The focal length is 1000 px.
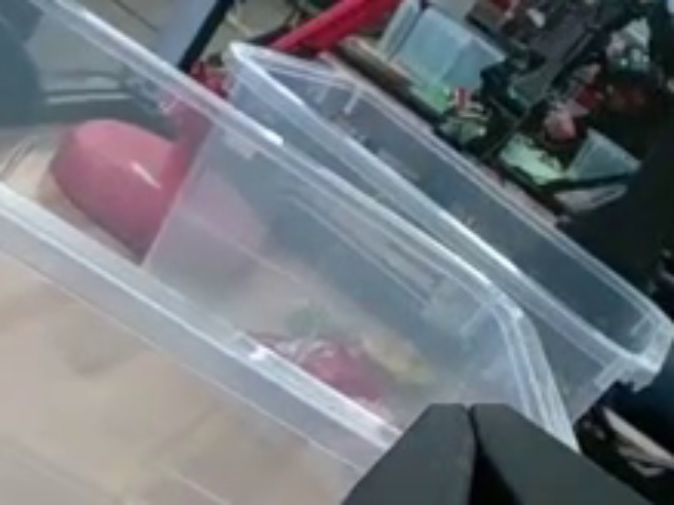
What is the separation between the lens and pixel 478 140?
1.838 meters

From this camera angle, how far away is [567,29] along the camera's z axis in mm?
1780

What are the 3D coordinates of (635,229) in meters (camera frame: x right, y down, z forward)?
(0.211, -0.016, 0.691)

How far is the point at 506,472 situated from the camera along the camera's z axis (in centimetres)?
8.6

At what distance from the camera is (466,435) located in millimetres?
94

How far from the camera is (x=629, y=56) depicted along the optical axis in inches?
71.31

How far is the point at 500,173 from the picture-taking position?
6.021 feet

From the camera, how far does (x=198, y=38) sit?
3.396m

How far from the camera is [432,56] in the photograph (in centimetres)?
208.7

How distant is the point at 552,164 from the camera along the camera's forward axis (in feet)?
6.582
